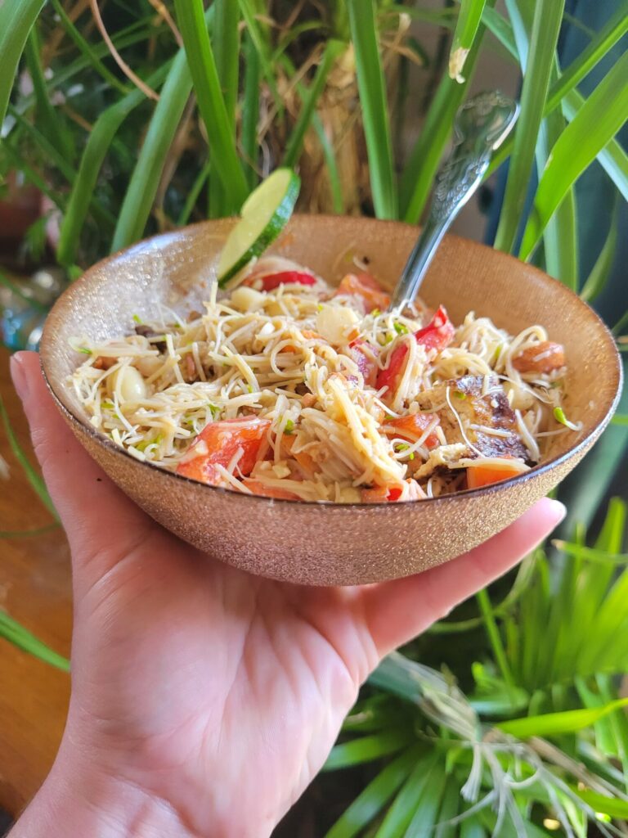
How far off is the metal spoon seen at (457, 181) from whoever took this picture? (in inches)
12.2 inches.
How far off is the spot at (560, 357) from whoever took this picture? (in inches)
11.4 inches.
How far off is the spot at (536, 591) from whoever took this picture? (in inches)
14.8 inches.
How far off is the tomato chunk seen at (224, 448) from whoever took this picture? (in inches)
9.8 inches.
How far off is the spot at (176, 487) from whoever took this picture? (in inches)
8.9 inches.
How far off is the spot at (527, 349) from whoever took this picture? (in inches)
11.6 inches.
